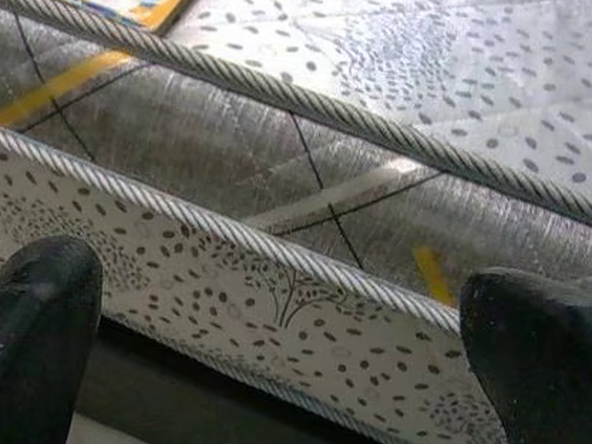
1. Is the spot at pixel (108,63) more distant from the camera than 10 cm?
Yes.
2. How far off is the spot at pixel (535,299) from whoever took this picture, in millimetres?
84 mm.
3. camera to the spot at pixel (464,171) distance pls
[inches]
The spot at pixel (464,171) sits about 10.3 in away.
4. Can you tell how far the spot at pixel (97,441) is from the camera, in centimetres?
That's 52.1 cm.
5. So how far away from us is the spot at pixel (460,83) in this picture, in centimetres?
Estimated at 31.3 cm.
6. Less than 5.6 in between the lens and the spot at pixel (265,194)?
No.
